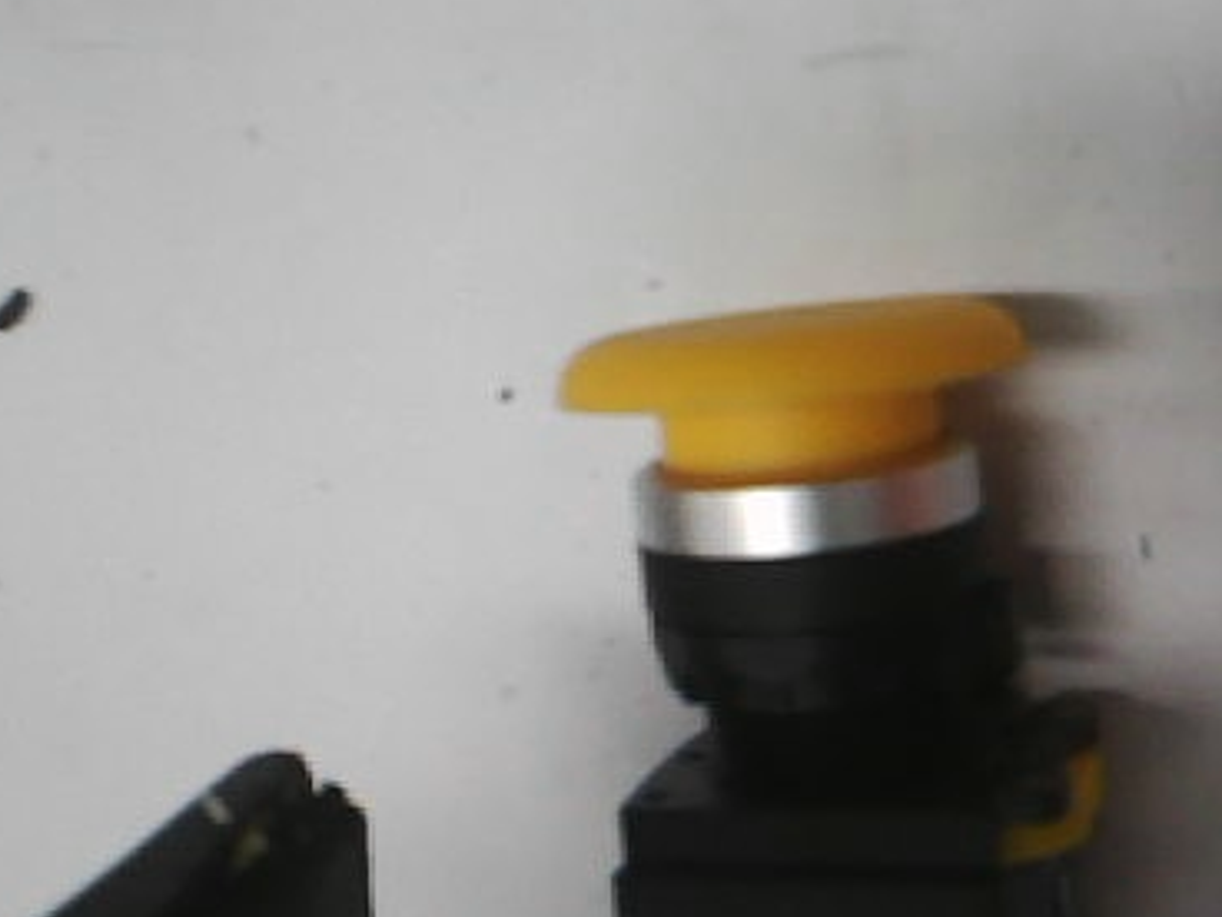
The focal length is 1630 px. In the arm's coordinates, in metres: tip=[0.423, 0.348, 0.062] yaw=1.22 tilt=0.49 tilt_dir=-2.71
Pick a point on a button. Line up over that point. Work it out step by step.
Button: at (838, 752)
Where the gripper would land: (884, 819)
Error right in the picture ≈ -0.005 m
Error up in the picture ≈ 0.004 m
Picture right, in the arm's axes = (cos(yaw), sin(yaw)) = (cos(1.22), sin(1.22)) = (0.344, 0.939)
Picture up, in the arm's axes = (-sin(yaw), cos(yaw)) = (-0.939, 0.344)
Move = error right × picture right + error up × picture up = -0.005 × (0.344, 0.939) + 0.004 × (-0.939, 0.344) = (-0.005, -0.003) m
Goal = tip + move = (0.423, 0.348) + (-0.005, -0.003) = (0.418, 0.345) m
Distance to move = √((-0.005)² + (-0.003)²) = 0.006 m
Already lined up (within 0.02 m)? 0.006 < 0.02, so yes
